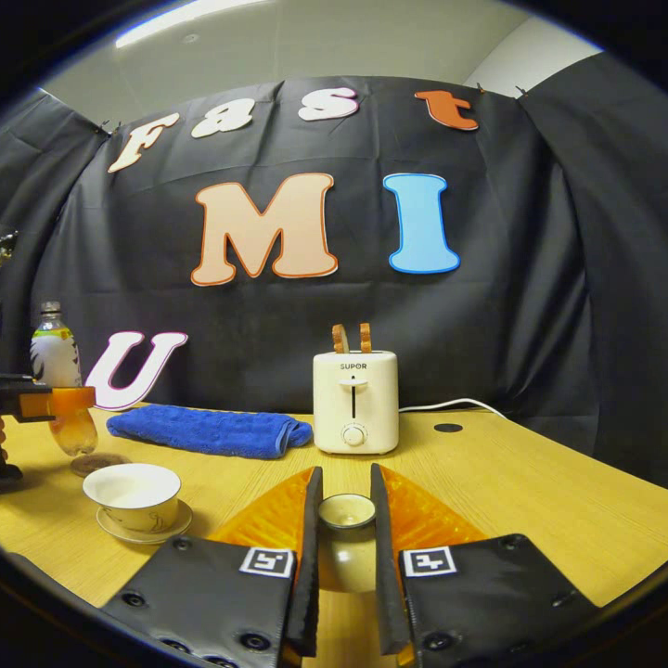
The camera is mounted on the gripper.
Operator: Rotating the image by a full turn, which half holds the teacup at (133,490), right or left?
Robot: left
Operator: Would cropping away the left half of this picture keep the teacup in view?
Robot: no
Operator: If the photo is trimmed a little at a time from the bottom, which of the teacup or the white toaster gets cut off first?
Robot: the teacup
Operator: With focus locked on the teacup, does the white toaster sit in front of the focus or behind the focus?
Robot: behind the focus
